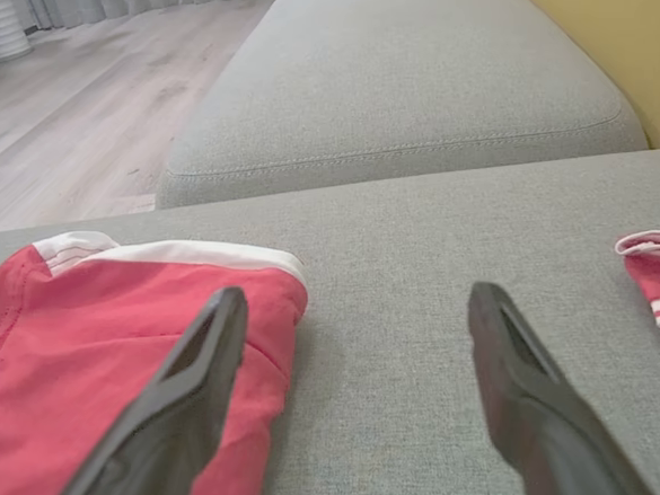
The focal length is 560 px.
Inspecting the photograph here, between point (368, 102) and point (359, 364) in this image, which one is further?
point (368, 102)

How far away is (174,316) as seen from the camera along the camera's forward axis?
24.5 centimetres

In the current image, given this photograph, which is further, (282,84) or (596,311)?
(282,84)

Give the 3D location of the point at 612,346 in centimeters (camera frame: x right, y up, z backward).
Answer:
(13.3, -4.7, -25.6)

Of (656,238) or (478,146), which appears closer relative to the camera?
(656,238)

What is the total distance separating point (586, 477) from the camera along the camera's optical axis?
0.07 metres

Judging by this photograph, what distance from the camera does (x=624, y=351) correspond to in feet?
0.83

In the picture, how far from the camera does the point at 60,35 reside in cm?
342.6

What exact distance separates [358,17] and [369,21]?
5.0 cm

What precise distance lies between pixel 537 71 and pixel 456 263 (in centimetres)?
41.7

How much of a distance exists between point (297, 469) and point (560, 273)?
0.583 feet

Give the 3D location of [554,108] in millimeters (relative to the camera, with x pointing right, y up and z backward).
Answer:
(237, 146, -580)

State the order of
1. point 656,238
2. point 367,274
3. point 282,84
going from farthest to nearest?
point 282,84 > point 367,274 > point 656,238

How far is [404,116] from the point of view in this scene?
605 mm

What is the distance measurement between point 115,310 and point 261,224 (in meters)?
0.17

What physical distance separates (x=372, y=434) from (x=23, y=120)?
7.397 ft

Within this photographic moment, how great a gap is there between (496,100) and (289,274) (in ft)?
1.38

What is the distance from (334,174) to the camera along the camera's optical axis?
0.59m

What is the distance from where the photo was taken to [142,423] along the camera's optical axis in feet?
0.25

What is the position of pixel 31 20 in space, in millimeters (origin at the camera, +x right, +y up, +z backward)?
(-1932, 1468, -3654)

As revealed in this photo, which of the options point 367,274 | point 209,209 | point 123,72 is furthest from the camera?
point 123,72

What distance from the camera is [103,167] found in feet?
5.15

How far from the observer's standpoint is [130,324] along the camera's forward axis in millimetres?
247
